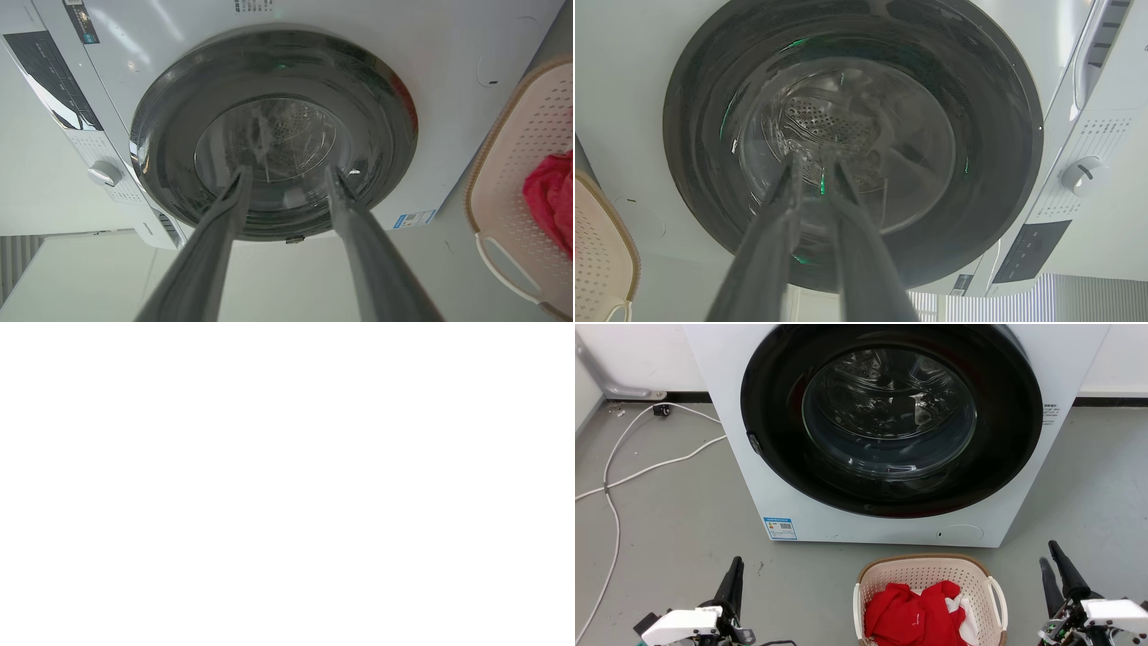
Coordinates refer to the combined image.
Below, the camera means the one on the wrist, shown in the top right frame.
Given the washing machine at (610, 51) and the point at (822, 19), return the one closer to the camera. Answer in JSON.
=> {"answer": "point at (822, 19)"}
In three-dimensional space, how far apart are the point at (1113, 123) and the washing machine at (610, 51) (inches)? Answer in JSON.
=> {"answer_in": 28.1}
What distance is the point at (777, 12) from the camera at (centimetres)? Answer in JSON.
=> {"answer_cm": 32.4}
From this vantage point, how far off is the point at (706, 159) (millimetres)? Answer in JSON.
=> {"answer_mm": 423}
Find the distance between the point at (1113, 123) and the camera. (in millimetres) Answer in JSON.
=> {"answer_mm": 440}
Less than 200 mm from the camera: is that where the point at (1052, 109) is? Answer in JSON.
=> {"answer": false}
